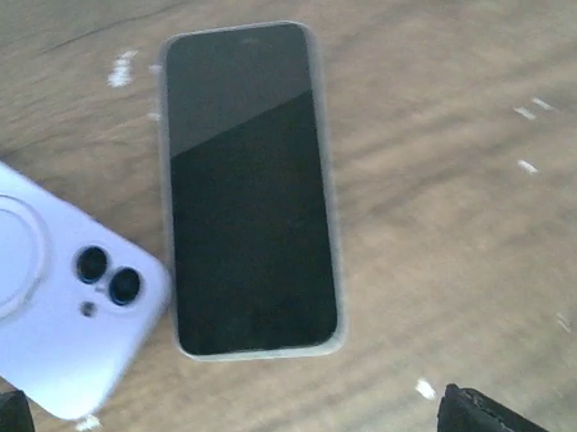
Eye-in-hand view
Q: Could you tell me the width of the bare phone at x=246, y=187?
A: I'd say 72 mm.
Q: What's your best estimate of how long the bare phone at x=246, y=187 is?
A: Around 148 mm long.
